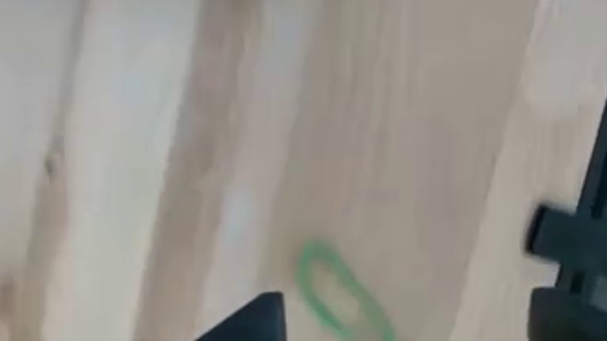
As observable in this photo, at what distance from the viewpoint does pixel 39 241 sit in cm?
25.5

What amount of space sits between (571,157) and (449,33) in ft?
0.271

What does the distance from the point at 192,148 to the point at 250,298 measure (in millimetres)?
71

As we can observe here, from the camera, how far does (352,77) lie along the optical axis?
0.849ft

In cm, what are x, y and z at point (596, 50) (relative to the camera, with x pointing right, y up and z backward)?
(13.6, 5.6, -26.6)

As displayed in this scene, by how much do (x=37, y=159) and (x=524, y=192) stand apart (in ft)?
0.701

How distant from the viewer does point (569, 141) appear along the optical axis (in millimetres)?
269

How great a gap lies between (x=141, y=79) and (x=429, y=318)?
0.545 feet

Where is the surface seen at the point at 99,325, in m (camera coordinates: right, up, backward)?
(-0.088, -0.068, -0.260)

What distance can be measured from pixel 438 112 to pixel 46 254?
18.0 centimetres

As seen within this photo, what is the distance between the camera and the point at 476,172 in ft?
0.875

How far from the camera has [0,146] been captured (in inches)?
9.87

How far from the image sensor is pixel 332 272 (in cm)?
26.6

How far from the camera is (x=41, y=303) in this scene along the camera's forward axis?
25.7cm

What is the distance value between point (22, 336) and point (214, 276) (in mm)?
85

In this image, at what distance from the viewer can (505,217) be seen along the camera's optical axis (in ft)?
0.884

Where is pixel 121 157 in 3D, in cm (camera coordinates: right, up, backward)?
(-7.6, 0.5, -25.5)

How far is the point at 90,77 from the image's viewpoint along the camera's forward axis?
9.89 inches
